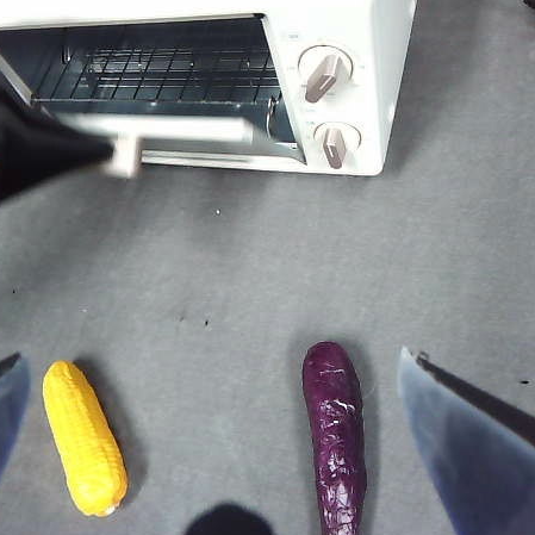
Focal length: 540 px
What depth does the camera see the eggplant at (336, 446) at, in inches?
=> Approximately 14.4 inches.
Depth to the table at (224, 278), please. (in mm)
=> Somewhere near 487 millimeters.
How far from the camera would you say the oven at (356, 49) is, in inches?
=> Looks like 13.4 inches.
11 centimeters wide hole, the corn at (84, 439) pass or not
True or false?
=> True.
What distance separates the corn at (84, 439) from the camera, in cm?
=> 41.4 centimeters, roughly.
